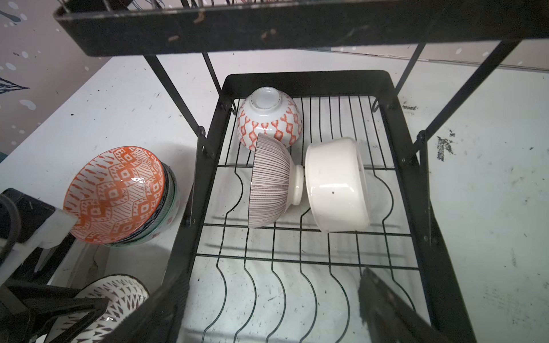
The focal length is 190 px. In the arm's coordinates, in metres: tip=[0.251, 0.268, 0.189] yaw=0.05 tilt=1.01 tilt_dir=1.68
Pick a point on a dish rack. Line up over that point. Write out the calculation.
Dish rack: at (267, 301)
Going straight down, the gripper lands at: (283, 287)
Error right in the image: about -0.021 m
Error up in the image: about -0.014 m
Image right, in the arm's axes = (cos(yaw), sin(yaw)) = (cos(0.05), sin(0.05)) = (0.999, 0.050)
Image up, in the arm's axes = (-sin(yaw), cos(yaw)) = (-0.050, 0.999)
Move = error right * image right + error up * image up = -0.021 * (0.999, 0.050) + (-0.014) * (-0.050, 0.999) = (-0.020, -0.015) m
New position = tip + move = (0.251, 0.268) + (-0.020, -0.015) = (0.231, 0.253) m
Distance to move = sqrt((-0.020)^2 + (-0.015)^2) = 0.025 m
Already lined up (within 0.02 m)? 0.025 >= 0.02, so no
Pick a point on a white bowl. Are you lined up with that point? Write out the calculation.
White bowl: at (267, 115)
Going straight down, the gripper lands at: (283, 287)
Error right in the image: about -0.015 m
Error up in the image: about 0.206 m
Image right, in the arm's axes = (cos(yaw), sin(yaw)) = (cos(0.05), sin(0.05)) = (0.999, 0.050)
Image up, in the arm's axes = (-sin(yaw), cos(yaw)) = (-0.050, 0.999)
Move = error right * image right + error up * image up = -0.015 * (0.999, 0.050) + 0.206 * (-0.050, 0.999) = (-0.025, 0.205) m
New position = tip + move = (0.251, 0.268) + (-0.025, 0.205) = (0.226, 0.473) m
Distance to move = sqrt((-0.025)^2 + 0.205^2) = 0.207 m
Lined up (within 0.02 m)? 0.207 >= 0.02, so no
